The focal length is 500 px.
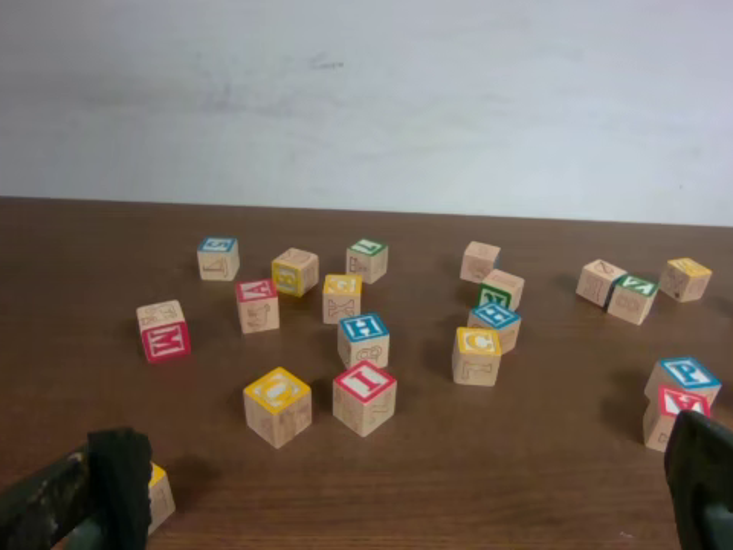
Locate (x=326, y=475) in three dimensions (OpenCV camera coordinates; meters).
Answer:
(-0.023, 0.116, 0.288)

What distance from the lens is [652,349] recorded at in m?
0.403

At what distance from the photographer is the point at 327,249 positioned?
53.5 cm

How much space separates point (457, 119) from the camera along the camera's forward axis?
1.885ft

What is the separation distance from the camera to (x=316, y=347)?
390 mm

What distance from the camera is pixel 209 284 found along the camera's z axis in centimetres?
46.7

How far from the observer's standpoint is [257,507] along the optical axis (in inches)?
10.64

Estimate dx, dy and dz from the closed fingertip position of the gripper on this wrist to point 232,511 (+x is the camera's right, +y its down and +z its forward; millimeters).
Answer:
(-76, 92, 173)

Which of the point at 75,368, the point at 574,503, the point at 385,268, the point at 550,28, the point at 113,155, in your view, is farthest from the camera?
the point at 113,155

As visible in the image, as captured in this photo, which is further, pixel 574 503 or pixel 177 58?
pixel 177 58

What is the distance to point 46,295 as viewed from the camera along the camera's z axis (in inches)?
17.36

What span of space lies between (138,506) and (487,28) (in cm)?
55.8

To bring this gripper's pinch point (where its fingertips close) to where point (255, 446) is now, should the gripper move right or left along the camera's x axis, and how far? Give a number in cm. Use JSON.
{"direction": "left", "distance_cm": 7.1}

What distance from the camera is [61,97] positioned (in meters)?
0.567

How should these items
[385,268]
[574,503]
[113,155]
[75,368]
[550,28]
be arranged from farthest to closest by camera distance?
[113,155], [550,28], [385,268], [75,368], [574,503]

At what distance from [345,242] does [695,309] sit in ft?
1.182

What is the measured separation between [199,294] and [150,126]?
0.250 m

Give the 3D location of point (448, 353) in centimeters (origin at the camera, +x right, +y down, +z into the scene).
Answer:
(6.5, 6.2, 39.0)

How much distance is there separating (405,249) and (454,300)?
0.346ft

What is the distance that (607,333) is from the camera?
42.1 centimetres

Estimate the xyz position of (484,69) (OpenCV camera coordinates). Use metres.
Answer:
(0.132, -0.229, 0.546)

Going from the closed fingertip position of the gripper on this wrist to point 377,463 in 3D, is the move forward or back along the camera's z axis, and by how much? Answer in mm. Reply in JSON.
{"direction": "forward", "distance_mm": 202}

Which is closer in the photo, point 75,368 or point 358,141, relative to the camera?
point 75,368

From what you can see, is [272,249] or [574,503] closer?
[574,503]

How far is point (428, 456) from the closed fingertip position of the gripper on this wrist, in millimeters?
225

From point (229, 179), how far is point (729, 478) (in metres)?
0.605

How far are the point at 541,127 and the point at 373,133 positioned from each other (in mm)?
200
